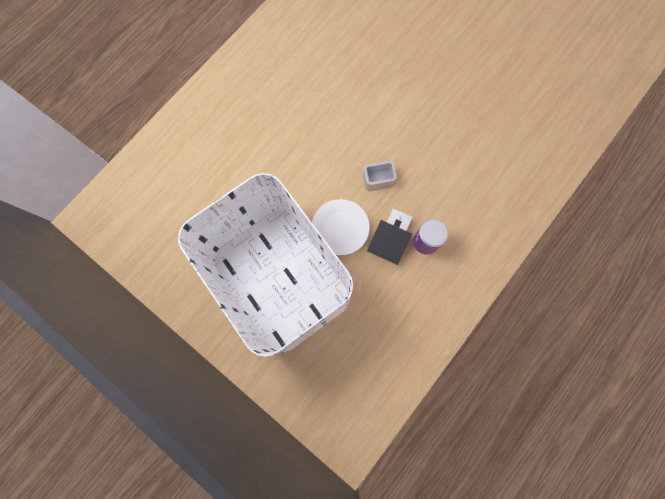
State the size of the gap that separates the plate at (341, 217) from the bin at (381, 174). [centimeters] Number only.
5.6
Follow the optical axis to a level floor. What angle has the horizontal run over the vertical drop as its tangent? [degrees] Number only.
12
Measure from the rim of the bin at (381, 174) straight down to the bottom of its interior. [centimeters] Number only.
4.6
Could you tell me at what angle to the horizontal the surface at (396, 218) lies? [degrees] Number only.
0
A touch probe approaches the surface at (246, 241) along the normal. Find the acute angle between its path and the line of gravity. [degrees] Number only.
0
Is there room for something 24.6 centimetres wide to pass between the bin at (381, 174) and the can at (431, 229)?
No
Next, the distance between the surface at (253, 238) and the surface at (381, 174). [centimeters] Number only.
41.3
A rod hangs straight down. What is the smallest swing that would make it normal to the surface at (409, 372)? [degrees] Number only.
0
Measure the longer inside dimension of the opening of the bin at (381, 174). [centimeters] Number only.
7.1
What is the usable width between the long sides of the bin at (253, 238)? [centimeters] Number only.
25.7
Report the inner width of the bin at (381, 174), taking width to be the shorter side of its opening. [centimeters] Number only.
4.6
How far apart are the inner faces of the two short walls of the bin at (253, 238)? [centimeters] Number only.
34.5
